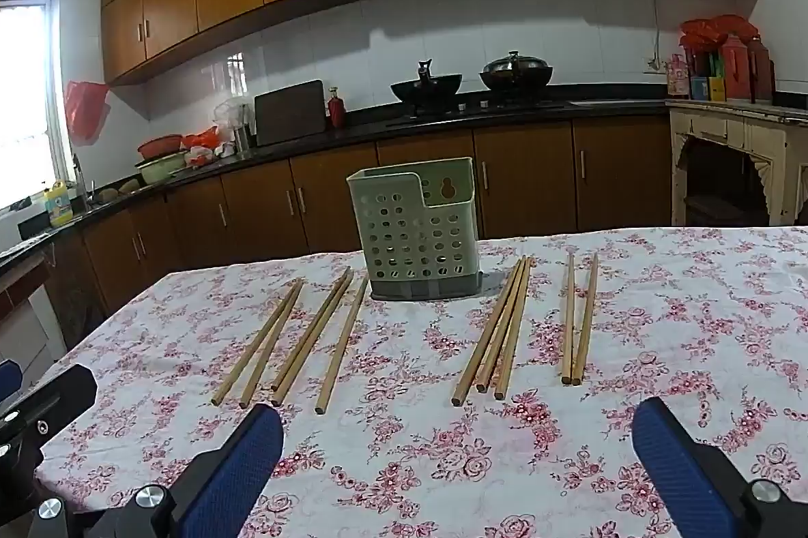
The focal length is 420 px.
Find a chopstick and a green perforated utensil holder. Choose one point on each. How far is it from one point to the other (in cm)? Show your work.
Chopstick: at (343, 337), depth ≈ 40.9 cm
Green perforated utensil holder: at (415, 211), depth ≈ 42.9 cm
Offset in the image plane ≈ 14.7 cm
Depth offset = 42.9 - 40.9 = 2.0 cm
Distance = √(offset in the image plane² + depth offset²) = √(14.7² + 2.0²) = 14.8 cm
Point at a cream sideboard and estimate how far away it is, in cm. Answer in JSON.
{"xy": [794, 150], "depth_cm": 69.6}
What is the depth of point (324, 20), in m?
1.84
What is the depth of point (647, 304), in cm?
40.0
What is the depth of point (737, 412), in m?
0.25
